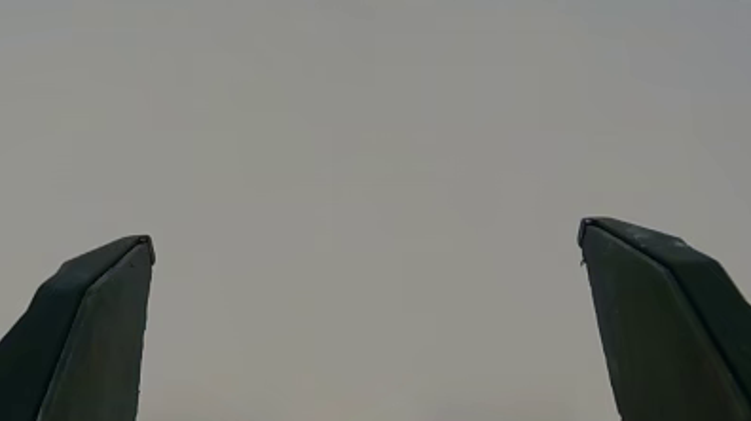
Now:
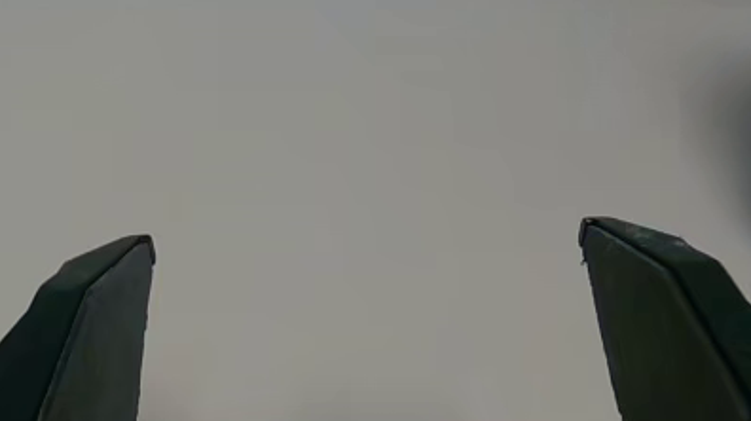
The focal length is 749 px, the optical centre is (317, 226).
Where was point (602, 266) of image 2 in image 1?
on the gripper
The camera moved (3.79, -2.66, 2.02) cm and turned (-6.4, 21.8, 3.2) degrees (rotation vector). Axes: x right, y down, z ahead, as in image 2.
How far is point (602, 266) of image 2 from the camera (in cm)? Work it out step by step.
Match in image 1: it moves with the camera, so can't triangulate
Depth by eye ≈ 11.1 cm
